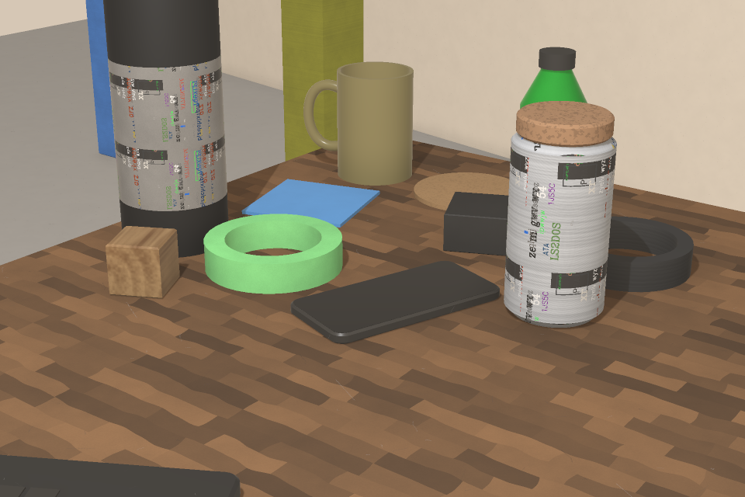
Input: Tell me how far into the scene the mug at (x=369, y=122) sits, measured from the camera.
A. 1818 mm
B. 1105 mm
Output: B.
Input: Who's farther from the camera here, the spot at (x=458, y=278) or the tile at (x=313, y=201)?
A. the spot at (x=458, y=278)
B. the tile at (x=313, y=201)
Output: B.
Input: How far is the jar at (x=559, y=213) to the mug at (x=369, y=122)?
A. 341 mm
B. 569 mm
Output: A.
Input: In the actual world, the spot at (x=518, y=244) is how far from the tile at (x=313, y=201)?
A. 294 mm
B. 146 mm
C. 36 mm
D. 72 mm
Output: A.
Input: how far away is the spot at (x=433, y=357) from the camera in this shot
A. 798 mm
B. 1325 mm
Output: A.
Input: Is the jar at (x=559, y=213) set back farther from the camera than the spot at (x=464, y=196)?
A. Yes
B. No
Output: B.
